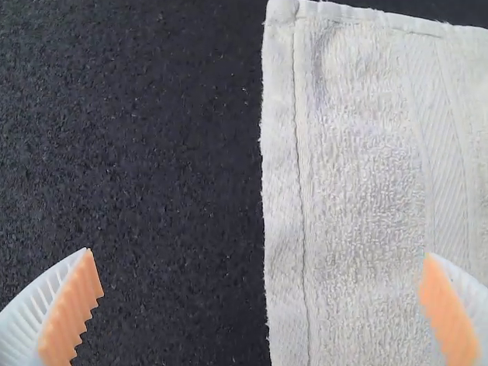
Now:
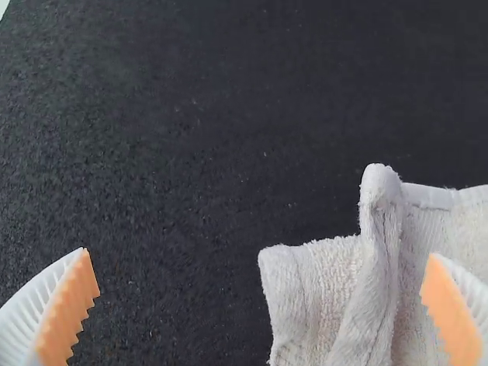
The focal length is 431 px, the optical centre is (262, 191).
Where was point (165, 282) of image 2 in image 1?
out of view
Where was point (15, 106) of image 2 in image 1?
out of view
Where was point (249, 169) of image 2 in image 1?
out of view
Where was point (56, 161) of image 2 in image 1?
out of view
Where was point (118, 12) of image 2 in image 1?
[26, 97]
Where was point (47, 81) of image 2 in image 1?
out of view
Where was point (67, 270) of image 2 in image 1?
on the gripper
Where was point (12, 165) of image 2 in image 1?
out of view
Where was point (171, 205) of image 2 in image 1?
out of view
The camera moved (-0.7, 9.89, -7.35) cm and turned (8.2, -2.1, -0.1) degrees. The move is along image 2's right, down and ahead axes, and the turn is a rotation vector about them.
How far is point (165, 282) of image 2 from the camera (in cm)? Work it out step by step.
Same point in image 1: out of view, so can't triangulate
Estimated depth ~ 18.7 cm
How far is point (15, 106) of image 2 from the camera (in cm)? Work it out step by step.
Same point in image 1: out of view, so can't triangulate
Estimated depth ~ 22.0 cm
